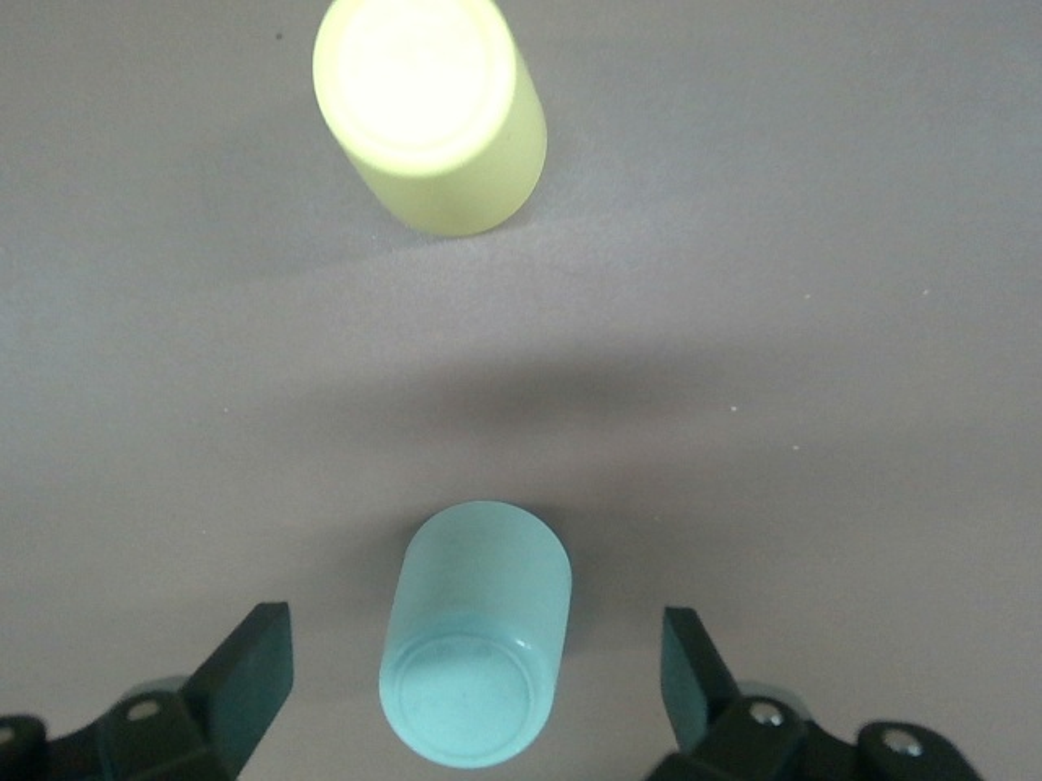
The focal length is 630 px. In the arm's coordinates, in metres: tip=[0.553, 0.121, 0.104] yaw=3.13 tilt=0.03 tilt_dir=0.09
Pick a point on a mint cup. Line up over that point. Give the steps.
Mint cup: at (476, 654)
Where the gripper would land: (503, 510)
Error right in the image ≈ -0.005 m
Error up in the image ≈ -0.022 m
Image right, in the arm's axes = (cos(yaw), sin(yaw)) = (cos(3.13), sin(3.13)) = (-1.000, 0.012)
Image up, in the arm's axes = (-sin(yaw), cos(yaw)) = (-0.012, -1.000)
Move = error right × image right + error up × image up = -0.005 × (-1.000, 0.012) + (-0.022) × (-0.012, -1.000) = (0.005, 0.022) m
New position = tip + move = (0.553, 0.121) + (0.005, 0.022) = (0.558, 0.143) m
Length of the move = √(0.005² + 0.022²) = 0.023 m
Already lined up (within 0.02 m)? 0.023 ≥ 0.02, so no
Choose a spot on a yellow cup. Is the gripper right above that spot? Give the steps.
Yellow cup: at (430, 113)
Where the gripper would land: (503, 510)
Error right in the image ≈ -0.014 m
Error up in the image ≈ 0.135 m
Image right, in the arm's axes = (cos(yaw), sin(yaw)) = (cos(3.13), sin(3.13)) = (-1.000, 0.012)
Image up, in the arm's axes = (-sin(yaw), cos(yaw)) = (-0.012, -1.000)
Move = error right × image right + error up × image up = -0.014 × (-1.000, 0.012) + 0.135 × (-0.012, -1.000) = (0.012, -0.135) m
New position = tip + move = (0.553, 0.121) + (0.012, -0.135) = (0.565, -0.014) m
Length of the move = √(0.012² + (-0.135)²) = 0.136 m
Lined up (within 0.02 m)? 0.136 ≥ 0.02, so no
